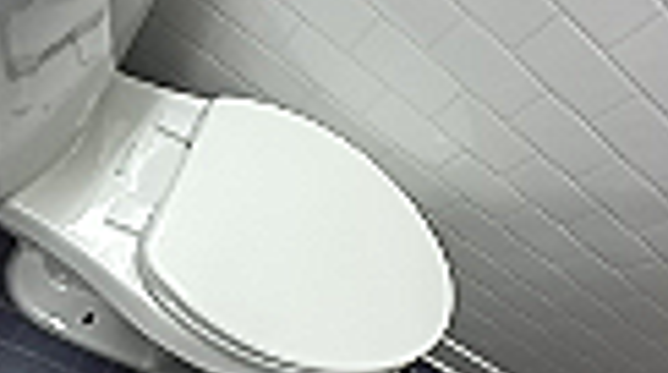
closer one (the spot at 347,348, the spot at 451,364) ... the spot at 347,348
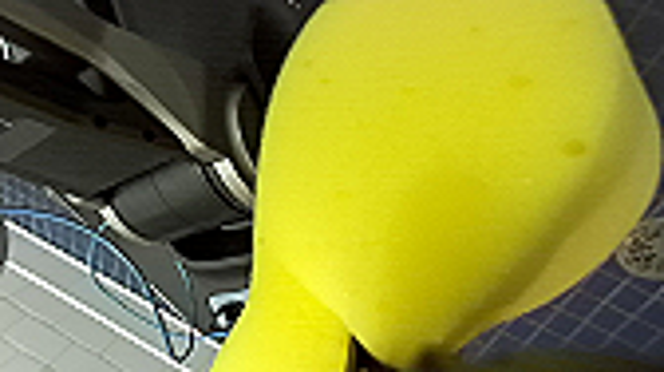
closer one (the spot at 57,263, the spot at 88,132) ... the spot at 88,132
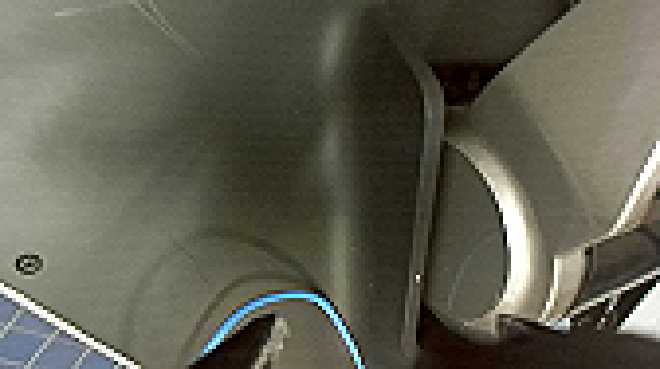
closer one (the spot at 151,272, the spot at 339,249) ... the spot at 151,272
